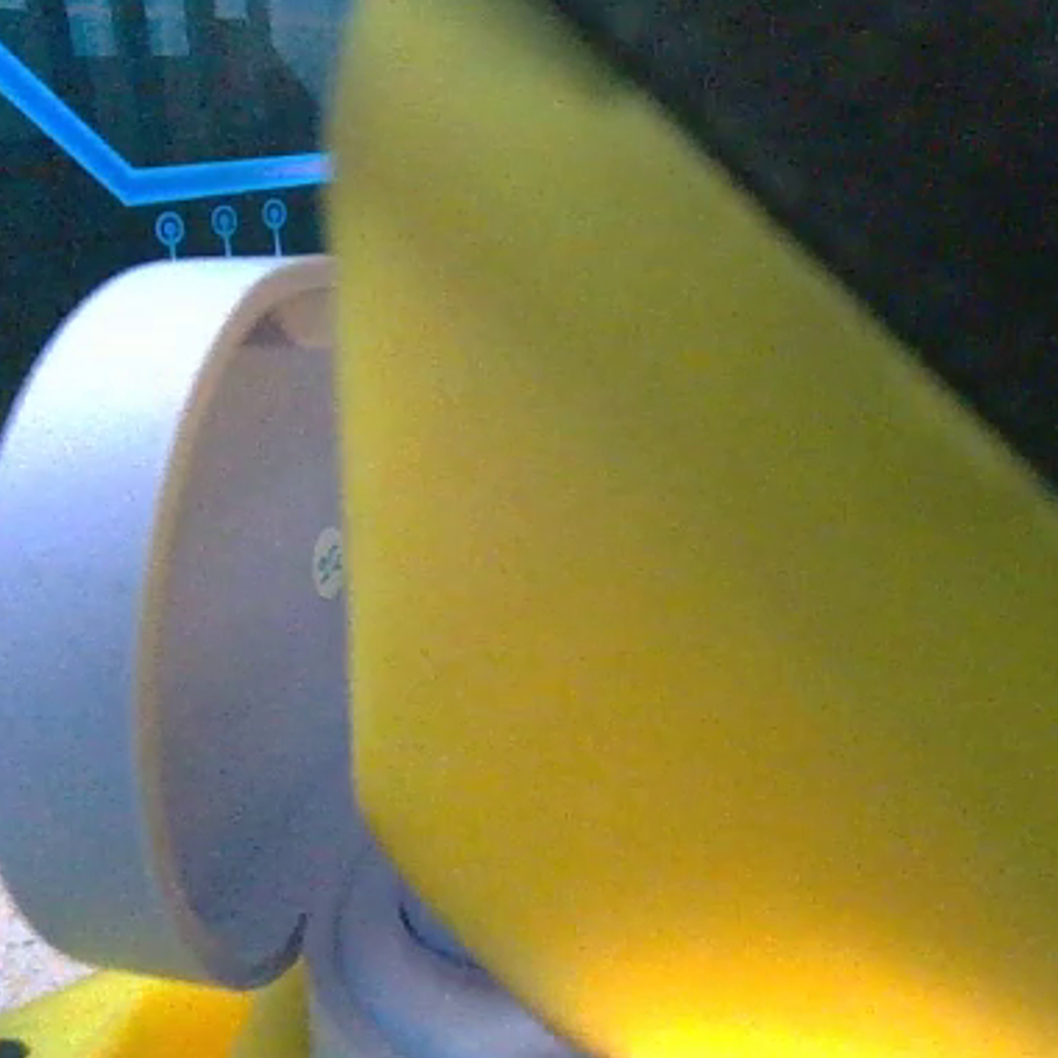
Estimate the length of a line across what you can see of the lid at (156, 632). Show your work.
True size ≈ 3.4 cm
Edges: (135, 272), (177, 975)
Size in the image = √((177 − 135)² + (975 − 272)²) = 704 px
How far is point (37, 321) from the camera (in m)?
0.53
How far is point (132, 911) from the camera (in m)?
0.05
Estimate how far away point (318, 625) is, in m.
0.08
